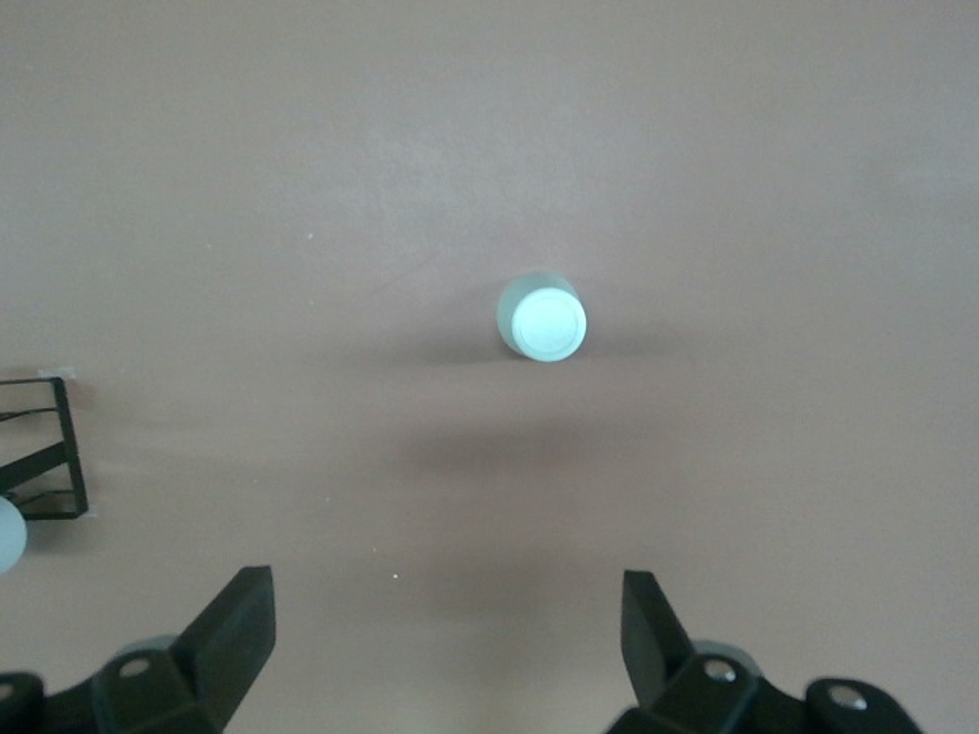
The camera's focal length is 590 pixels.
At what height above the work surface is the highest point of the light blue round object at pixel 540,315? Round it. 3 in
